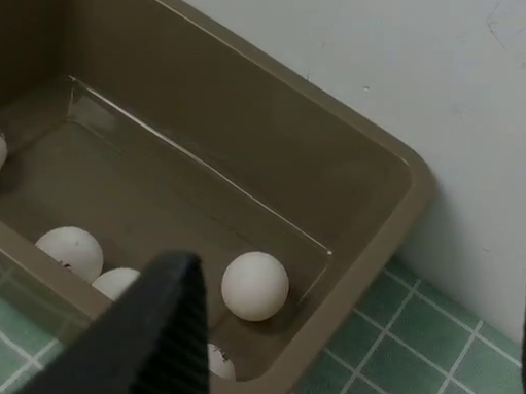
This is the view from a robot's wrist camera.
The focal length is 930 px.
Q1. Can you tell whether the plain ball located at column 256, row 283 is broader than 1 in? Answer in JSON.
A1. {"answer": true}

